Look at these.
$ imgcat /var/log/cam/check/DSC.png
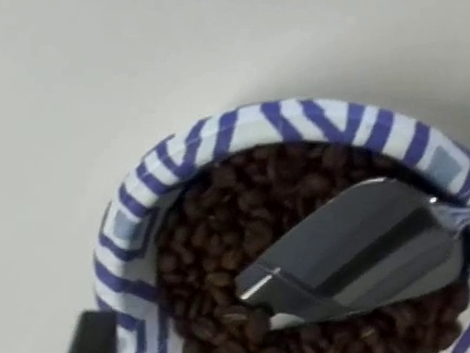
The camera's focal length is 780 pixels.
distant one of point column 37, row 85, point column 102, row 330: point column 37, row 85
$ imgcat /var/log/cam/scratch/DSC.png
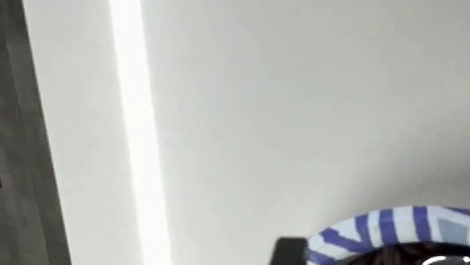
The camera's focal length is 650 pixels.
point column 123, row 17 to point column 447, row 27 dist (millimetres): 120
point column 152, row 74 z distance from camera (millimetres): 262
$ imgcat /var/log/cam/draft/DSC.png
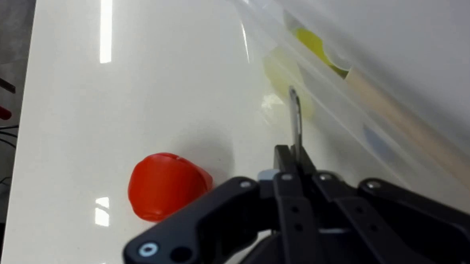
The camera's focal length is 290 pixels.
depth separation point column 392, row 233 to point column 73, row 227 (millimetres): 153
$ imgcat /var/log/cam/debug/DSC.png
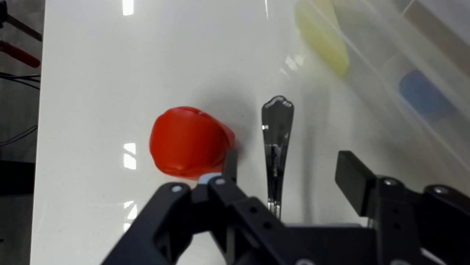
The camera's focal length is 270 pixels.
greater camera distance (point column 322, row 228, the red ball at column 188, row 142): red ball at column 188, row 142
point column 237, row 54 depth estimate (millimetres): 230
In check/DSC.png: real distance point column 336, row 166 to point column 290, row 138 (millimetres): 31
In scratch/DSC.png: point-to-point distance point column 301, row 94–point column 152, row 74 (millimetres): 59
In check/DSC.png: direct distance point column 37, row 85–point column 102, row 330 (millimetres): 156
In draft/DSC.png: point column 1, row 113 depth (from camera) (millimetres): 588
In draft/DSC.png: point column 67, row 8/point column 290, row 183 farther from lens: point column 67, row 8
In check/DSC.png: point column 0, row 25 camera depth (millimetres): 269
